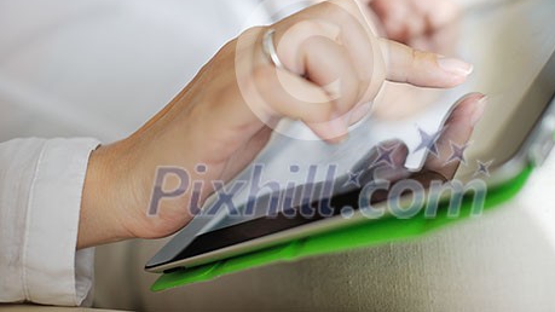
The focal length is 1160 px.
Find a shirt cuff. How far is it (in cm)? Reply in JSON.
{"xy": [58, 226], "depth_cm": 55.8}
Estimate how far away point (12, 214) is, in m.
0.560
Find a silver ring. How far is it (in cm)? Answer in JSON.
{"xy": [271, 50], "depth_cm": 50.9}
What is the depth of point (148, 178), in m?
0.534
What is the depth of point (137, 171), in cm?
53.8
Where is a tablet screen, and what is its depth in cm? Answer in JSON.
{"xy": [503, 74], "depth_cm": 57.7}
